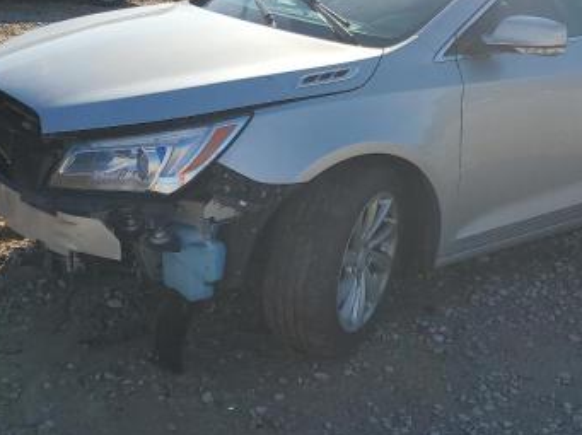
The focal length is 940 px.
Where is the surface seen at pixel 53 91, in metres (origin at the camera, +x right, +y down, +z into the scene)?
(-0.82, -0.44, 3.30)

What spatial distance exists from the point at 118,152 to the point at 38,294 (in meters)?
1.04

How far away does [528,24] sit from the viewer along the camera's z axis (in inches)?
139

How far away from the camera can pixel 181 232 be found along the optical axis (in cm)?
313

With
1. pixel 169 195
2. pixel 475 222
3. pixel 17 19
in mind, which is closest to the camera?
pixel 169 195

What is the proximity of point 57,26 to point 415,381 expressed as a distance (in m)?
2.22

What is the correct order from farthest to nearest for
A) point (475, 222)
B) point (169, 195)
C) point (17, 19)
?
1. point (17, 19)
2. point (475, 222)
3. point (169, 195)

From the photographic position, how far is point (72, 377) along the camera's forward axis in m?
3.43

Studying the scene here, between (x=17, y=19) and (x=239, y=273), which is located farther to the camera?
(x=17, y=19)

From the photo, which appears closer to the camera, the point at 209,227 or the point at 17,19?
the point at 209,227

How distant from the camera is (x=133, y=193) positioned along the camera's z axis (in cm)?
315

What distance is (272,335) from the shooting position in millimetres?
3465

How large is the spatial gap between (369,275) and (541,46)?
3.62 feet

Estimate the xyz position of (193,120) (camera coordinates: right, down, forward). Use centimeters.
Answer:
(-32, -32, 313)

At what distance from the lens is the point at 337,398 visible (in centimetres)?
342

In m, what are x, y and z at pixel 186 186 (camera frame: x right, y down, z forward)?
(-0.34, -0.10, 3.12)

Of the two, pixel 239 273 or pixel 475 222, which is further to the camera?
pixel 475 222

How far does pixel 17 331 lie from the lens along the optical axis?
3.69m

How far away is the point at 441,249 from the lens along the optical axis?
376 centimetres

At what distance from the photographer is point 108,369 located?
11.4ft

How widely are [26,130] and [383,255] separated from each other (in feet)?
4.53

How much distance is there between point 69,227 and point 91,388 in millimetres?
585

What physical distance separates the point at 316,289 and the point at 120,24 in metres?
1.56
